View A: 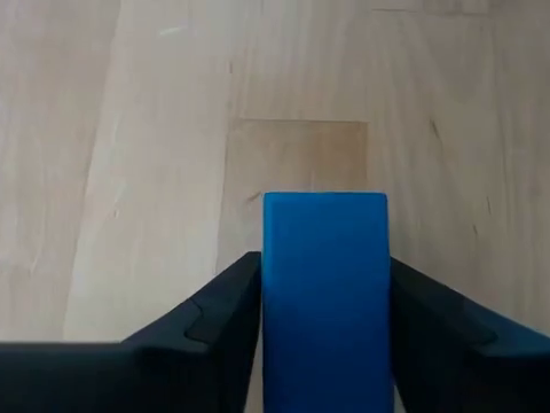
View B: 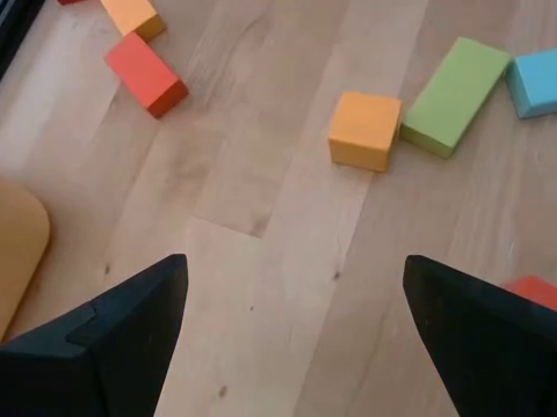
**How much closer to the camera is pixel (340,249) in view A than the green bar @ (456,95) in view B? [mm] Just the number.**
116

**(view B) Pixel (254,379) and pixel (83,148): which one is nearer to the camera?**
pixel (254,379)

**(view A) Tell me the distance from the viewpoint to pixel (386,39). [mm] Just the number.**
125

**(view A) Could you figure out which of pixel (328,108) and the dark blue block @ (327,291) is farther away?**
pixel (328,108)

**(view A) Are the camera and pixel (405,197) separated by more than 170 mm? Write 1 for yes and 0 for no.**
0

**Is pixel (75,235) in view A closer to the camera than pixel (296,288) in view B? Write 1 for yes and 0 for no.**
1

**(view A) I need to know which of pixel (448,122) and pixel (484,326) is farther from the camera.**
pixel (448,122)

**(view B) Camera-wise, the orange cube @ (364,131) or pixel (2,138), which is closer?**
orange cube @ (364,131)

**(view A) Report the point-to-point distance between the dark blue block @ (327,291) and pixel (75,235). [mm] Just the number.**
81

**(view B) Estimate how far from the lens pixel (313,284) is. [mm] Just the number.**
199

